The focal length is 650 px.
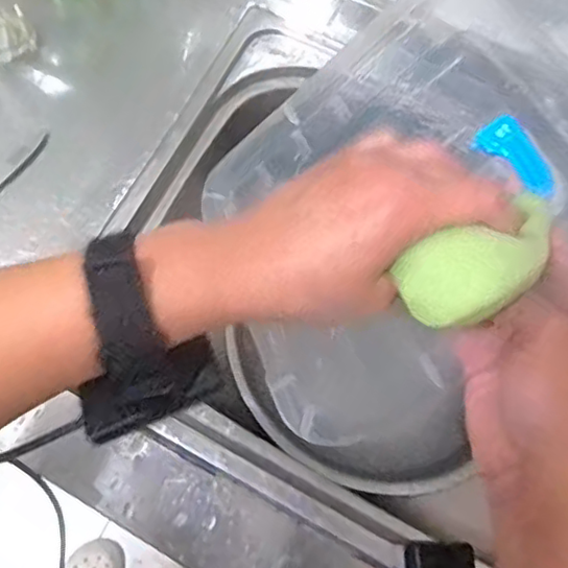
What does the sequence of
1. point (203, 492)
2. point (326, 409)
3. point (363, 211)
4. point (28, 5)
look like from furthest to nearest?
point (28, 5)
point (203, 492)
point (326, 409)
point (363, 211)

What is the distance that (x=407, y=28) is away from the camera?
14.27 inches

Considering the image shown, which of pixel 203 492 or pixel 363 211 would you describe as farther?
pixel 203 492

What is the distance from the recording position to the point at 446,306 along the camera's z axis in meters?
0.27

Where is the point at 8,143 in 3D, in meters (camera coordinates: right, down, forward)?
(-0.267, -0.135, 0.590)

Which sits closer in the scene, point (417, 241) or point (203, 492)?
point (417, 241)

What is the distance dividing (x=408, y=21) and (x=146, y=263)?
21.1 cm

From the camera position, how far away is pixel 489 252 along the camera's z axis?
27.1 cm

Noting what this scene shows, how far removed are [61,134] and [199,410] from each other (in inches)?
11.69

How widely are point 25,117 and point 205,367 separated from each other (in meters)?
0.42

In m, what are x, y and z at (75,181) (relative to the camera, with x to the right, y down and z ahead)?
(-0.203, -0.099, 0.605)

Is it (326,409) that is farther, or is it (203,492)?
(203,492)

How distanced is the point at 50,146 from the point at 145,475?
315 mm

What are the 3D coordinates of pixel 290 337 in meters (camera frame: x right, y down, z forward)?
(0.003, 0.031, 0.394)

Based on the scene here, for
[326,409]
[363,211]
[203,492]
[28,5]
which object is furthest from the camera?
[28,5]

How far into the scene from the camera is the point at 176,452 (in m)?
0.53

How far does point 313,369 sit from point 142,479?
0.21m

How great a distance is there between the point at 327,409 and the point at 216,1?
51.7 centimetres

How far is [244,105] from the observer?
2.105 feet

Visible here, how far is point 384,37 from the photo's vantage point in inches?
14.57

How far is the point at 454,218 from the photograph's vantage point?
0.892 feet

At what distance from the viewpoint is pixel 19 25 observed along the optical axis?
604 mm

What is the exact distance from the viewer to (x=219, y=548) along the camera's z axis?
514 millimetres
